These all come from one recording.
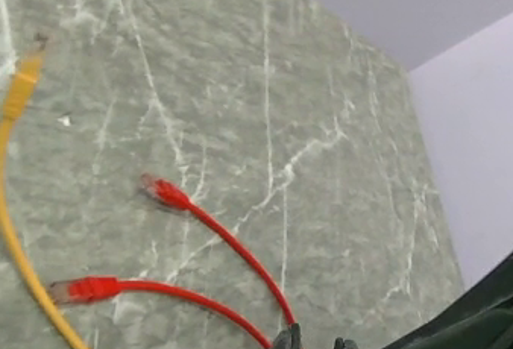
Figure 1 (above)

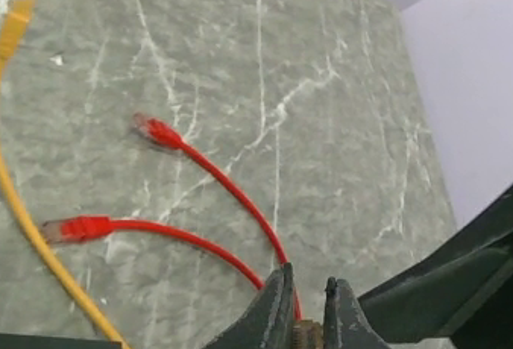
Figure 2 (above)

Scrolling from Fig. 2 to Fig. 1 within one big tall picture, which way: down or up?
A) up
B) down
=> A) up
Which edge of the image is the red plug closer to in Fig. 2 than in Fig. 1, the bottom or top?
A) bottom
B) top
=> B) top
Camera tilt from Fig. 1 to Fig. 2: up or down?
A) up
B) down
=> B) down
